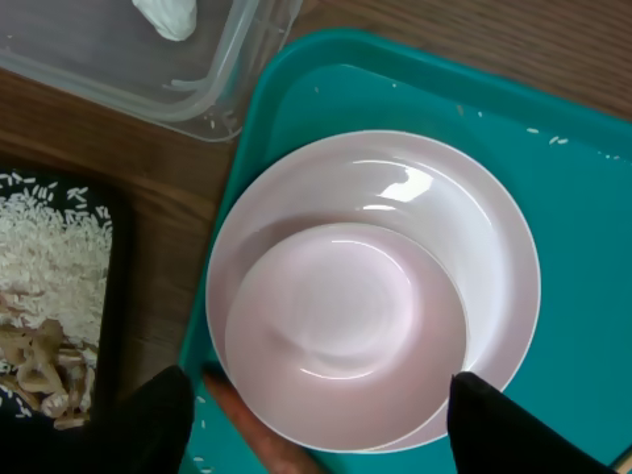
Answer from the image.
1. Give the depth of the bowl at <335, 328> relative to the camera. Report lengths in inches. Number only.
10.0
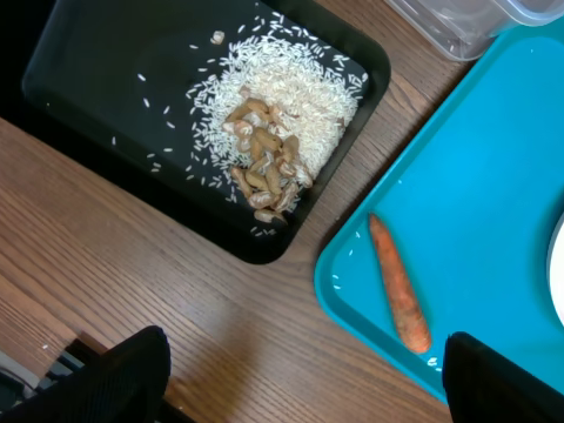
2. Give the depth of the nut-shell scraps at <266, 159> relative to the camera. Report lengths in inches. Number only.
12.1
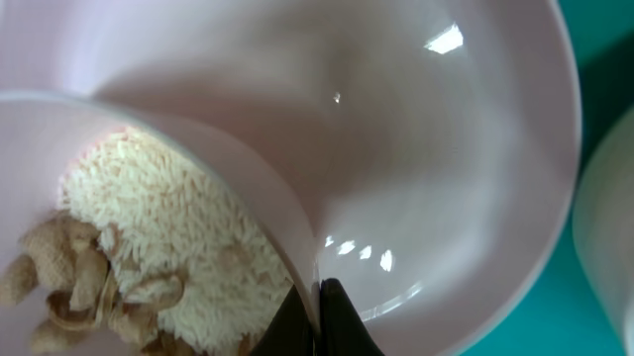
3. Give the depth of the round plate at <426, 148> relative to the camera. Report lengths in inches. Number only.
4.2
